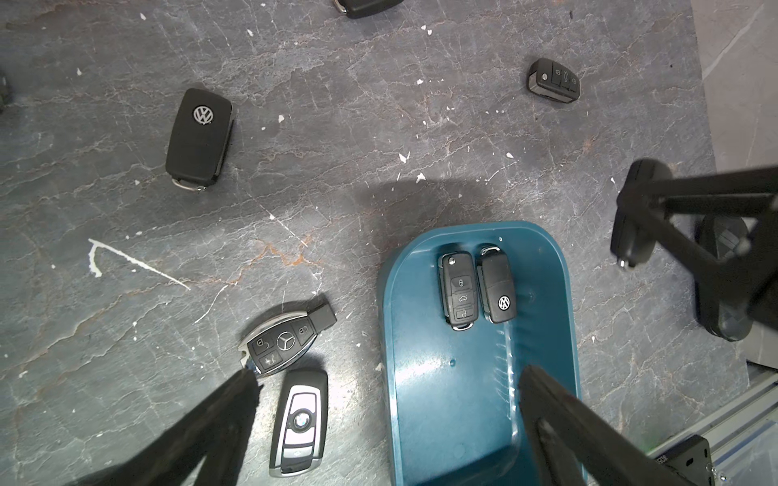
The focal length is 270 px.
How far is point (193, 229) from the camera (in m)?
0.21
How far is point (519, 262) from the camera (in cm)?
26.4
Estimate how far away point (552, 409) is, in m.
0.08
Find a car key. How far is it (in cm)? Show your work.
Location: (301, 416)
Edges: (275, 421), (326, 426)
Apparent span = √((326 - 275)² + (426 - 421)²) = 51 px
Actual span ≈ 3.8 cm
Depth = focal length × actual span / apparent span = 270 × 3.8 / 51 = 20.1 cm
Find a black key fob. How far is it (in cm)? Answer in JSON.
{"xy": [204, 118], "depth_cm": 19.8}
